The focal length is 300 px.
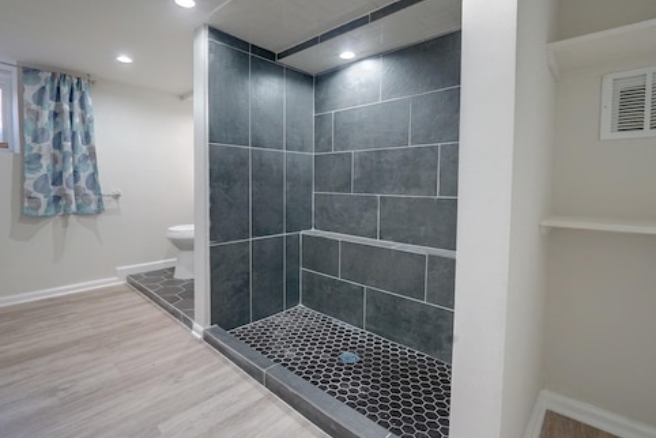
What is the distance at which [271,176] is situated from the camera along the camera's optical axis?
2.43 meters

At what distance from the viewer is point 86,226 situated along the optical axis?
299 centimetres

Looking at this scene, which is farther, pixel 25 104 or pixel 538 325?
pixel 25 104

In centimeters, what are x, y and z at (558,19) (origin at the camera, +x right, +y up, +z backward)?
(111, 98, -147)

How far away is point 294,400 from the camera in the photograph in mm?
1572

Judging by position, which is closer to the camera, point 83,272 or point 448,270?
point 448,270

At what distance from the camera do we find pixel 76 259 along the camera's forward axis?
2.95 m

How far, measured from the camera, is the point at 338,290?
248 cm

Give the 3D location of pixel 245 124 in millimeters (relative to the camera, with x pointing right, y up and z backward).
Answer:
(-636, 731, -2202)

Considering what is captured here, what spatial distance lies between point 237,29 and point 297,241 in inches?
68.1

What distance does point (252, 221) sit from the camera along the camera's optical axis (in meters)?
2.32

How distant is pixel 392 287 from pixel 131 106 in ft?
11.0

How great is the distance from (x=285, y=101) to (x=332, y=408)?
2182mm

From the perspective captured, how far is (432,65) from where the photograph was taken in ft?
6.77

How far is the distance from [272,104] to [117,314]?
7.29 ft

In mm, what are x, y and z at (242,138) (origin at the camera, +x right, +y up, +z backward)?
(-652, 623, -2193)

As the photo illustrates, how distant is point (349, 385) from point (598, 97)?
1.86 metres

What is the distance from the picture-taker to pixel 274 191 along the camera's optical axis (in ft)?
8.10

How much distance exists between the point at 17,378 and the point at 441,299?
2525 millimetres

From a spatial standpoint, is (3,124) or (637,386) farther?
(3,124)

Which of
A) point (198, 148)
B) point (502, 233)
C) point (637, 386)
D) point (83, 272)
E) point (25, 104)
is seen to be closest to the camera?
point (502, 233)

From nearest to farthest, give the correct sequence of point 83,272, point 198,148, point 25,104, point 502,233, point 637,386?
point 502,233, point 637,386, point 198,148, point 25,104, point 83,272

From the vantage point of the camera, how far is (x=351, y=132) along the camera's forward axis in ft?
8.25
